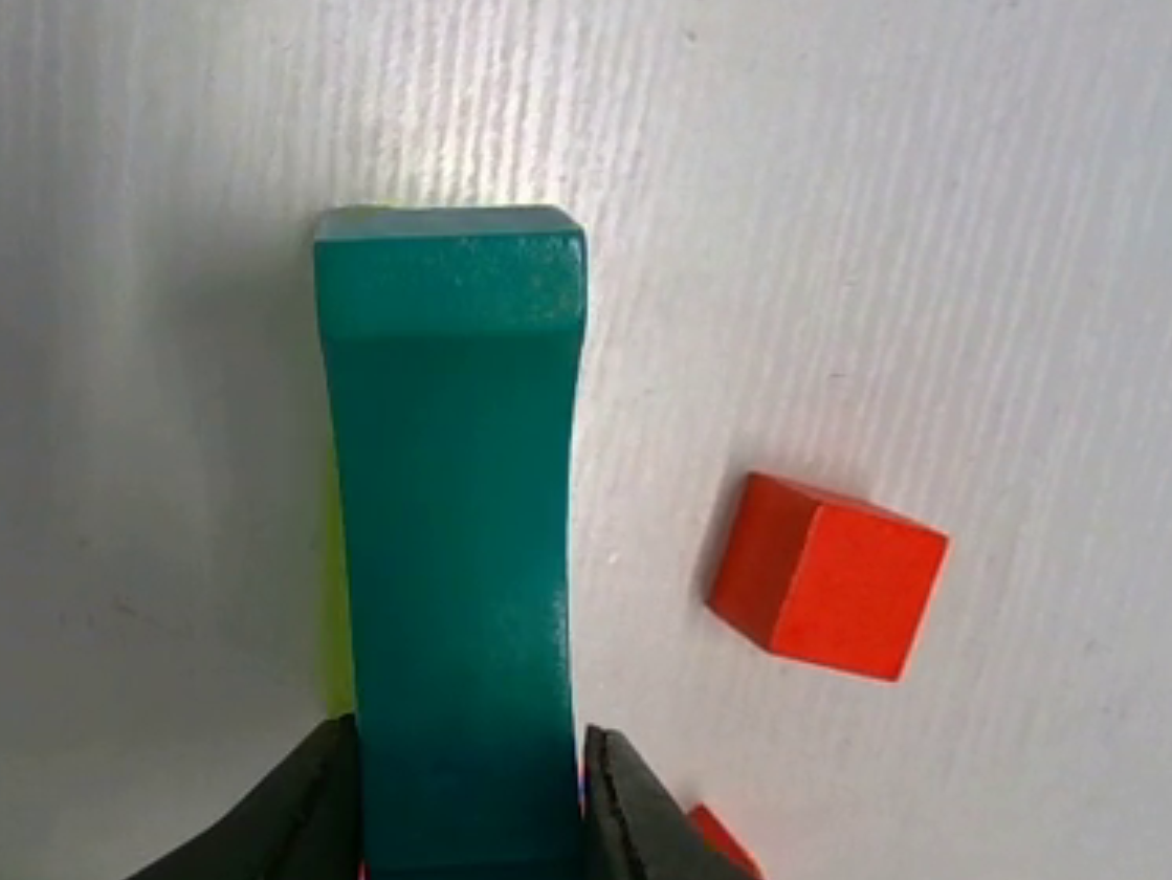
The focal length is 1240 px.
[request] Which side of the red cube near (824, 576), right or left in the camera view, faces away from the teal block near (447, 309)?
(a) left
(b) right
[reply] (b) right
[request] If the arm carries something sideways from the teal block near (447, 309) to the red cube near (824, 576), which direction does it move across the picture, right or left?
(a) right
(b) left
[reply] (a) right
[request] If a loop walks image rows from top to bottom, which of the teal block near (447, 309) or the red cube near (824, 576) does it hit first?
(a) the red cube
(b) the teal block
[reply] (b) the teal block
